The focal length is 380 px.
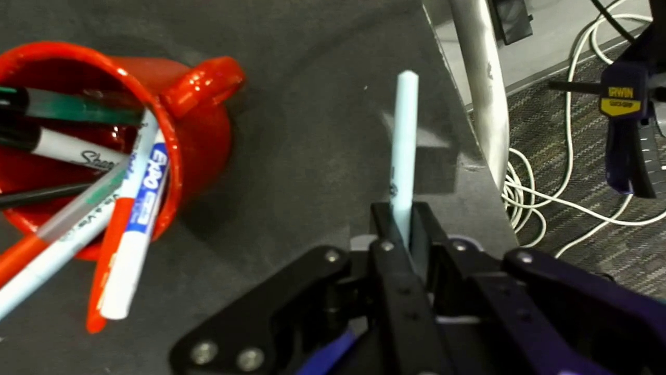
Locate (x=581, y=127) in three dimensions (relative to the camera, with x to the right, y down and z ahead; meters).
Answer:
(0.678, -0.166, 1.044)

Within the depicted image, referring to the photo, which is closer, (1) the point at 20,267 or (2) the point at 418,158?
(1) the point at 20,267

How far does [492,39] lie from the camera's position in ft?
0.924

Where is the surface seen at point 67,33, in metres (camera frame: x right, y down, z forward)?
(-0.159, -0.093, 0.229)

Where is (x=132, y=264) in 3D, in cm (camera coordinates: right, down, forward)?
(-7.9, 3.0, 15.0)

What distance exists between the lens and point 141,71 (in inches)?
6.28

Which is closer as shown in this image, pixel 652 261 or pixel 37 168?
pixel 37 168

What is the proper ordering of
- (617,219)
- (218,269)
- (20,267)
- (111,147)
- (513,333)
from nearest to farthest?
1. (513,333)
2. (20,267)
3. (111,147)
4. (218,269)
5. (617,219)

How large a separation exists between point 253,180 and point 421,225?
131mm

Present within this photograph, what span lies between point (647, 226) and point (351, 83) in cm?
126.0

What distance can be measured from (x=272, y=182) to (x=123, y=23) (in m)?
0.127

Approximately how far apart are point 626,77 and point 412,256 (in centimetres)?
32.1

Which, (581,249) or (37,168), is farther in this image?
(581,249)

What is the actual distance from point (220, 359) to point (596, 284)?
0.101 metres

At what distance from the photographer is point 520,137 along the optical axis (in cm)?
106.6

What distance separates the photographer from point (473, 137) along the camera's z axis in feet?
0.732

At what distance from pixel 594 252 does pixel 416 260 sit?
1.241 meters

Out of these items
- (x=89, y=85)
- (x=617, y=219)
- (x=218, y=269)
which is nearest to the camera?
(x=89, y=85)

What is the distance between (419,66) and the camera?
215 mm

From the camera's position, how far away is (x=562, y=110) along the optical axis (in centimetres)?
103.8

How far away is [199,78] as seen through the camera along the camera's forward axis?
16.1 centimetres

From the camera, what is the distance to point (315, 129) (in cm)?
23.2

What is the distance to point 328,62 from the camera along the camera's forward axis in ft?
0.720
